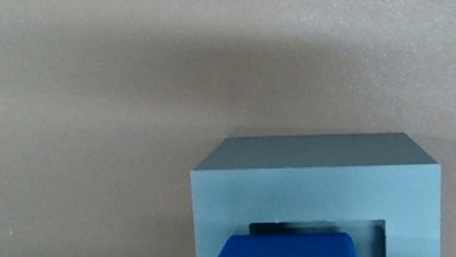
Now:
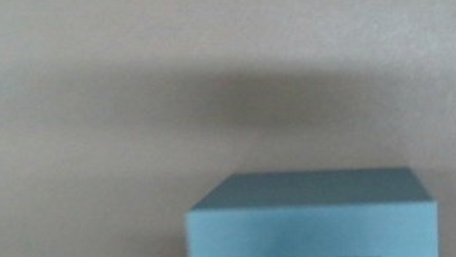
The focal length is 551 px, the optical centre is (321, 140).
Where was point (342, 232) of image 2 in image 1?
[347, 194]
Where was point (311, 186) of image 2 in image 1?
[313, 148]
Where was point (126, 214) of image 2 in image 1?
[119, 168]
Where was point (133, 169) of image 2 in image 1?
[129, 122]
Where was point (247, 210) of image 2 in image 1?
[254, 168]
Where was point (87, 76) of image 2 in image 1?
[86, 24]
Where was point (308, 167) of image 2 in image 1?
[306, 131]
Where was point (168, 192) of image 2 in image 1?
[164, 147]
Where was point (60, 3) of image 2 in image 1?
out of view
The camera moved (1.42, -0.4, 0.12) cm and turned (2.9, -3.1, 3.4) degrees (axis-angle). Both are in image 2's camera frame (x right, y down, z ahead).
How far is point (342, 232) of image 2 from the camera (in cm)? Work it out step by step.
Same point in image 1: (347, 194)
Lens distortion: small
Without the rotation = (347, 194) rotated by (-2.9, 3.1, -3.4) degrees = (381, 220)
Parallax in x = 381 − 342 = 39 px
Pixels from centre = 381 − 321 = 60 px
Depth = (focal length × move right − pixels from centre × move ahead) ÷ parallax = (551 × 1.42 − 60 × 0.12) ÷ 39 = (782.42 − 7.2) ÷ 39 = 775.22 ÷ 39 = 19.9 cm
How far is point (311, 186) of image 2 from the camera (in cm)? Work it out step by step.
Same point in image 1: (313, 148)
Lens distortion: small
Without the rotation = (313, 148) rotated by (-2.9, 3.1, -3.4) degrees = (344, 176)
Parallax in x = 344 − 311 = 33 px
Pixels from centre = 344 − 321 = 23 px
Depth = (focal length × move right − pixels from centre × move ahead) ÷ parallax = (551 × 1.42 − 23 × 0.12) ÷ 33 = (782.42 − 2.76) ÷ 33 = 779.66 ÷ 33 = 23.6 cm
